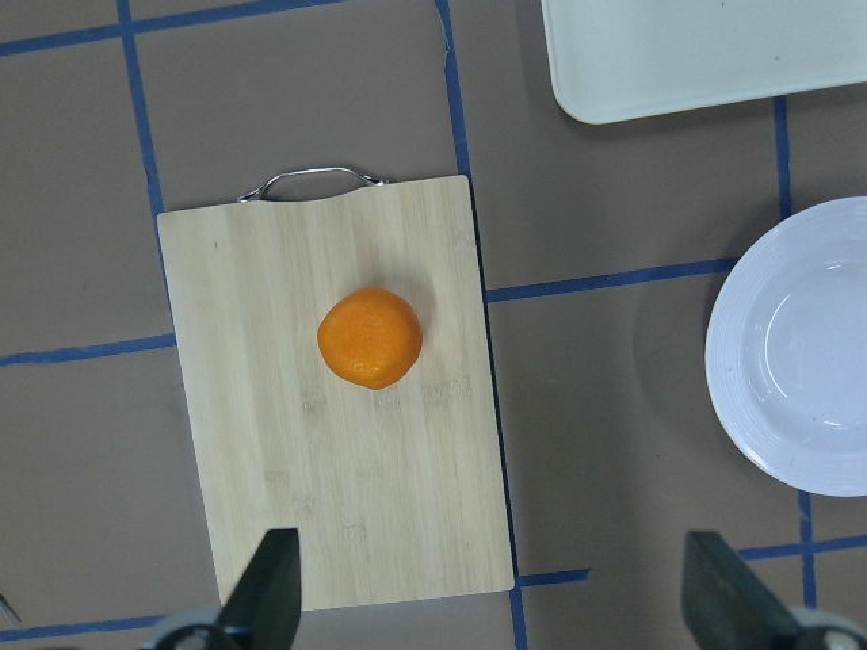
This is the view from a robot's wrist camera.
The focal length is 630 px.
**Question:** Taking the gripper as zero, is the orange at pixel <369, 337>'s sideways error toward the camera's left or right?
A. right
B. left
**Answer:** B

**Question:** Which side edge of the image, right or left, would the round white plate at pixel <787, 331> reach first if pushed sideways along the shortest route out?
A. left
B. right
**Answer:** B

